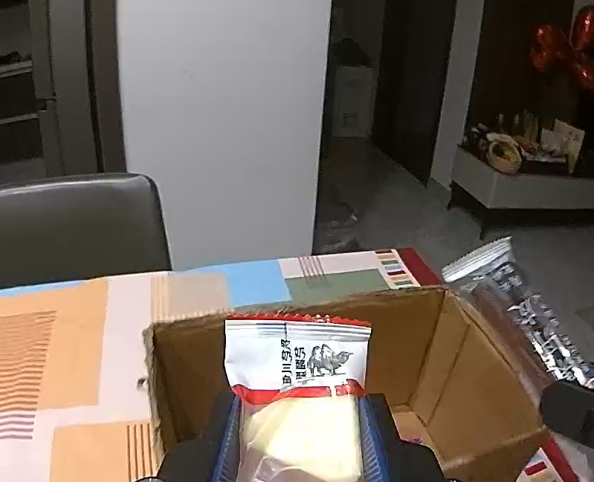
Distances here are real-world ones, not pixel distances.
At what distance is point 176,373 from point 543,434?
0.250 metres

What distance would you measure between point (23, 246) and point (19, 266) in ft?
0.106

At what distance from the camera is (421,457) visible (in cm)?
8.7

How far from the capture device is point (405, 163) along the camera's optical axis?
3.144m

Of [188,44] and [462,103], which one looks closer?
[188,44]

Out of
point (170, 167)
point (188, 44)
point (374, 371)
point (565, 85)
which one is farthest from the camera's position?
point (565, 85)

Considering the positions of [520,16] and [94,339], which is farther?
[520,16]

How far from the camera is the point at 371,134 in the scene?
11.906 ft

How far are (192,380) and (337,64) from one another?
11.214 ft

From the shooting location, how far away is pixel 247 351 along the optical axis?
0.424 ft

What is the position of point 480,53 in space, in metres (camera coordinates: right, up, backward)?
(0.967, 1.022, -2.164)

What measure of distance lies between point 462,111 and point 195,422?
8.093ft

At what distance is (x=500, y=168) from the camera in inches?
82.23

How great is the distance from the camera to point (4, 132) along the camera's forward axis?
2757 millimetres

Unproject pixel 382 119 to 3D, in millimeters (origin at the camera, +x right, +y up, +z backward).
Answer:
(658, 951, -3437)

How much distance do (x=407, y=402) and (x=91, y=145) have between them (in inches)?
49.29

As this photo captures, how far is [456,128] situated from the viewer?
8.182ft

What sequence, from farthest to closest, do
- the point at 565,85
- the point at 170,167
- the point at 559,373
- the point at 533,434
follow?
the point at 565,85, the point at 170,167, the point at 533,434, the point at 559,373

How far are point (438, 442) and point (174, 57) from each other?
1154mm

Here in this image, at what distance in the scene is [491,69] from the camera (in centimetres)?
222.0

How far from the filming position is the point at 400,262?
2.174 ft

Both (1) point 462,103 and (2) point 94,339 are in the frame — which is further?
(1) point 462,103

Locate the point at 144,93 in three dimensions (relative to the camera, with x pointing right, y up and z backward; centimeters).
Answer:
(-42.4, 42.1, -119.2)
